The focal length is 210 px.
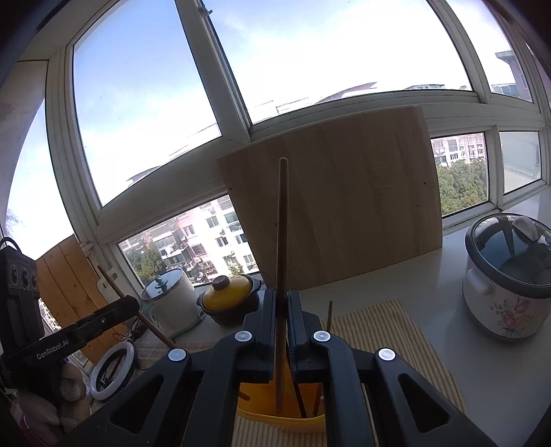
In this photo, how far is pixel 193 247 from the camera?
2.308 ft

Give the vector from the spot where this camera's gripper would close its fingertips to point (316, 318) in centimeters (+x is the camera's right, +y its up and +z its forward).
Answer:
(1.8, -0.2, -3.3)

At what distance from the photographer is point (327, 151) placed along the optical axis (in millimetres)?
453

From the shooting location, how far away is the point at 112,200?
0.590 m

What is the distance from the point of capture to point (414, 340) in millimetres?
309

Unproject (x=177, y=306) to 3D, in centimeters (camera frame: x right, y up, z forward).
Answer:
(-29.0, -19.5, 54.5)

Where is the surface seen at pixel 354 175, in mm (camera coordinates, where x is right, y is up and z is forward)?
(183, 151, 466)

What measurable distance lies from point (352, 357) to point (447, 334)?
39.5 centimetres

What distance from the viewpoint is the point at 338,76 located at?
453 millimetres

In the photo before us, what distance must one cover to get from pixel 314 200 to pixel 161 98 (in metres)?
0.552

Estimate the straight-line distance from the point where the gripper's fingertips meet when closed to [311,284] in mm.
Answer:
477

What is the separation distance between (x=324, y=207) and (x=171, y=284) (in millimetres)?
474

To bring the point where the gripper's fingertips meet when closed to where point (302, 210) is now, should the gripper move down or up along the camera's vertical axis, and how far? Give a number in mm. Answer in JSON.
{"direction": "up", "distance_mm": 106}

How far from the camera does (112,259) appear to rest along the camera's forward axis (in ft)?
2.257

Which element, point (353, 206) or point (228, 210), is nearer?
point (353, 206)

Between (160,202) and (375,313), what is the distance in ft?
2.144

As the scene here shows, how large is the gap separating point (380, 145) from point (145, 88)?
71.1cm

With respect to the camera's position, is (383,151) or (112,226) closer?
(383,151)

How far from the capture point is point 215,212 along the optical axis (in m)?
0.644

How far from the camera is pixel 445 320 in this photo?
31.0 centimetres

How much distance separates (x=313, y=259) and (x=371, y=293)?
179 millimetres

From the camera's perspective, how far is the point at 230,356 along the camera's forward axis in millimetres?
68

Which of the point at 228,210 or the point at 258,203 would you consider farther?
the point at 228,210

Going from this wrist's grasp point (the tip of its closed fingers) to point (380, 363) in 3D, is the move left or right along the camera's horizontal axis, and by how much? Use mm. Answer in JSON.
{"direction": "right", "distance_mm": 37}

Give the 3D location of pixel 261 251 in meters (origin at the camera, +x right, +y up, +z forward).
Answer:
(-0.044, -0.034, 0.565)
